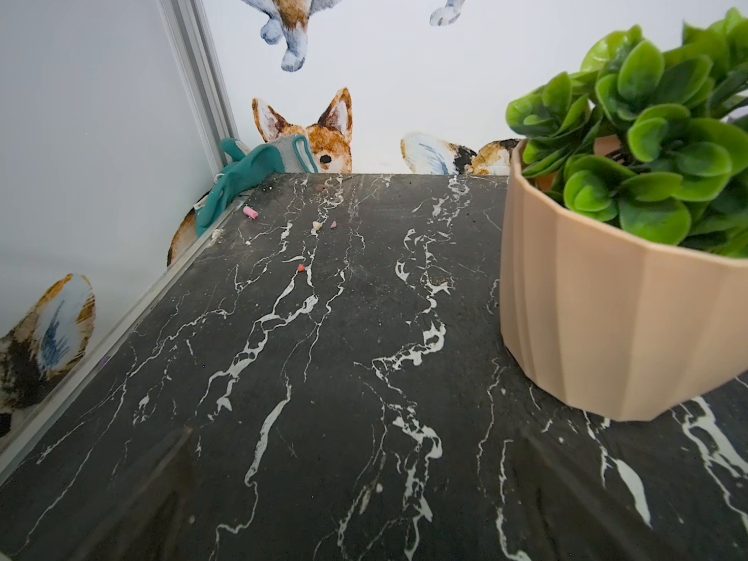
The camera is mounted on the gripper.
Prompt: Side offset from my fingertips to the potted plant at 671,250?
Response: My estimate is 108 mm to the right.

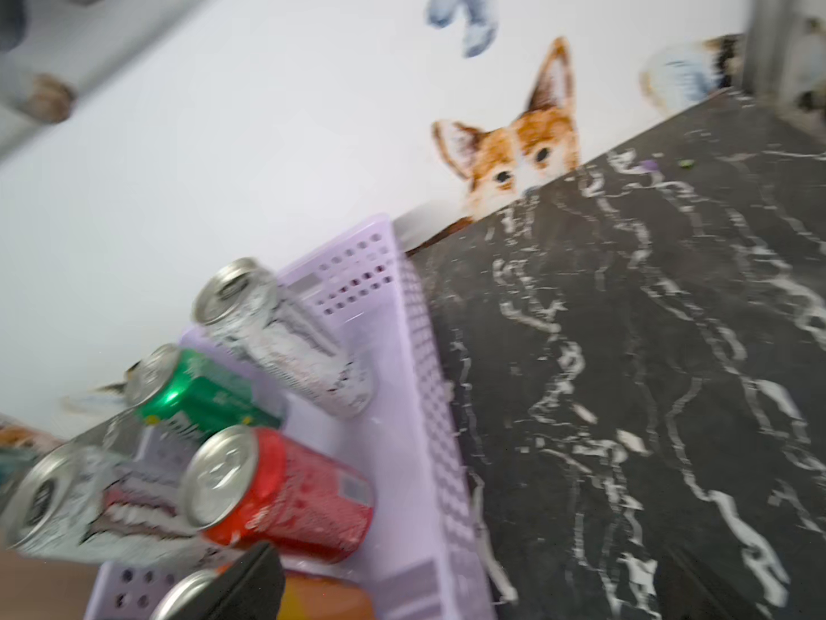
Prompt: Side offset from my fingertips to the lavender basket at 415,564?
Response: My estimate is 38 mm to the left.

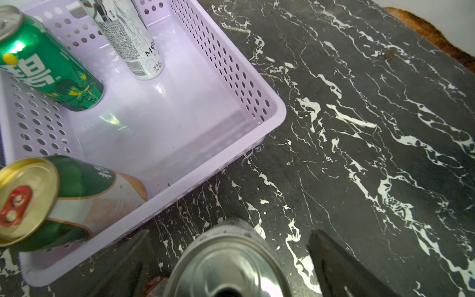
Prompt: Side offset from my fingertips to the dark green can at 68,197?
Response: My estimate is 114 mm to the left.

